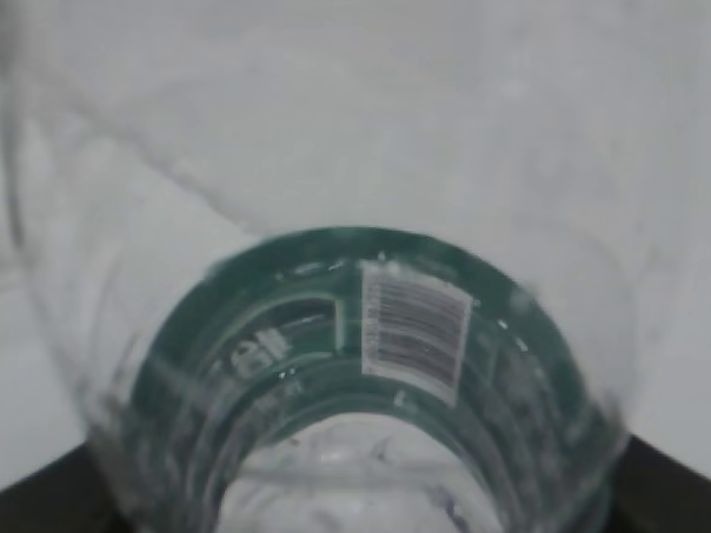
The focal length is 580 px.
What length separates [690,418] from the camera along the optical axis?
0.370 meters

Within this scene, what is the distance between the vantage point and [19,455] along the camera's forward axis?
31.1 cm

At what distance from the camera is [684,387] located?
0.366 m

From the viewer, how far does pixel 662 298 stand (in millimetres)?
358

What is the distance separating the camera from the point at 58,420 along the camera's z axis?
335 mm

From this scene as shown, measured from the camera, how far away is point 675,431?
1.241ft

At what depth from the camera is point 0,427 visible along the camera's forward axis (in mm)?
323

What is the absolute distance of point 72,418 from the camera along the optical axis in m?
0.338

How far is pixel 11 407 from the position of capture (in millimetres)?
335
